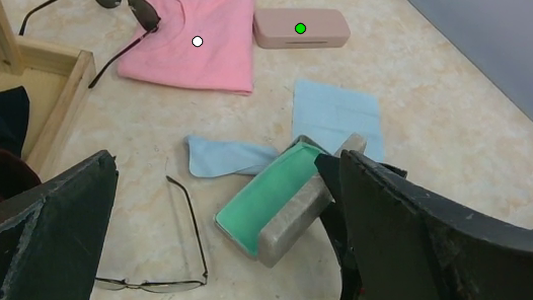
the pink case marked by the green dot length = 16.9 cm
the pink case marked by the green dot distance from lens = 66.0 cm
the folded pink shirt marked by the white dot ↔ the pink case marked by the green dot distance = 17.8 cm
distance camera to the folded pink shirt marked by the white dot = 61.0 cm
